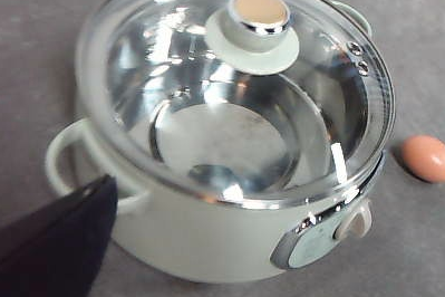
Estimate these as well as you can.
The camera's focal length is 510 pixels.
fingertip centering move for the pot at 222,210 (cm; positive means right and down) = -4.0, 10.8
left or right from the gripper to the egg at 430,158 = right
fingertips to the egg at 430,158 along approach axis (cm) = 34.2
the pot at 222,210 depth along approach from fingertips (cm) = 15.0
